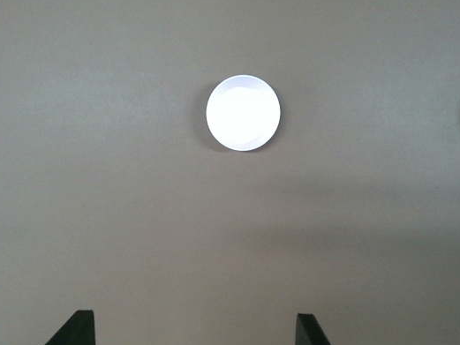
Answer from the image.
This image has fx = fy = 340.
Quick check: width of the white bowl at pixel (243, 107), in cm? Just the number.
12.5
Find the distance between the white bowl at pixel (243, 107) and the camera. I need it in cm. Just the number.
59.1
